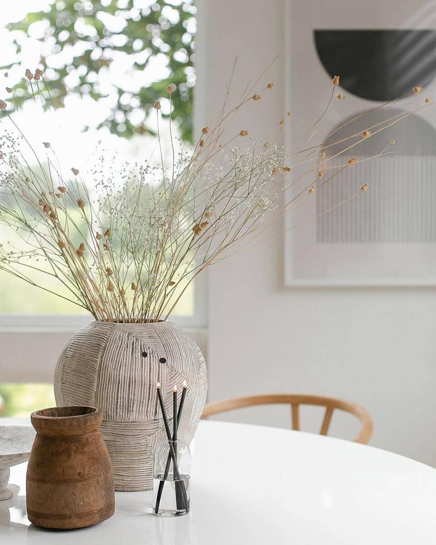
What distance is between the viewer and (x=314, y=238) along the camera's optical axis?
2289 millimetres

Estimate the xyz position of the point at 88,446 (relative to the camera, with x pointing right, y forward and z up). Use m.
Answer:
(-0.17, 0.84, -0.23)

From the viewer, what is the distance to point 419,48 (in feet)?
7.49

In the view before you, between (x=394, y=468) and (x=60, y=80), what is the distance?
209cm

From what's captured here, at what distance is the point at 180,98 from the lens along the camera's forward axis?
8.36 ft

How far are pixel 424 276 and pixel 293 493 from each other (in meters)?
1.49

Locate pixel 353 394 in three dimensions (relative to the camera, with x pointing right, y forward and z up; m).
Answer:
(0.50, 2.33, -0.45)

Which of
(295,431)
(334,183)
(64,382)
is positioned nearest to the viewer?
(64,382)

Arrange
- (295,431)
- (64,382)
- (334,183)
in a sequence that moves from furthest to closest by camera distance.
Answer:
(334,183)
(295,431)
(64,382)

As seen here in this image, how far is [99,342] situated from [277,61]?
1.66m

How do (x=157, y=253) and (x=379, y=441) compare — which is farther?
(x=379, y=441)

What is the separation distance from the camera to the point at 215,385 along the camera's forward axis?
2340 mm

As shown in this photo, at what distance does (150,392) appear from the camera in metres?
0.95

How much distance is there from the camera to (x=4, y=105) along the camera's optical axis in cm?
98

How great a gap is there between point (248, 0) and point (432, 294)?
1.28 metres

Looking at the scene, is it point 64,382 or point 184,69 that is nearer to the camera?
point 64,382

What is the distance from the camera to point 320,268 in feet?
7.52

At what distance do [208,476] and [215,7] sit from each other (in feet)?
5.95

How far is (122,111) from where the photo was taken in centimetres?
258

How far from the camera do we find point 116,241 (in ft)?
8.79

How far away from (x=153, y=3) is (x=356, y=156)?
3.53 ft

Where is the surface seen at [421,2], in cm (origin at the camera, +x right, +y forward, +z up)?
(74, 228, 98)

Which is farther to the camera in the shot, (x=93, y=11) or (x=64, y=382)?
(x=93, y=11)
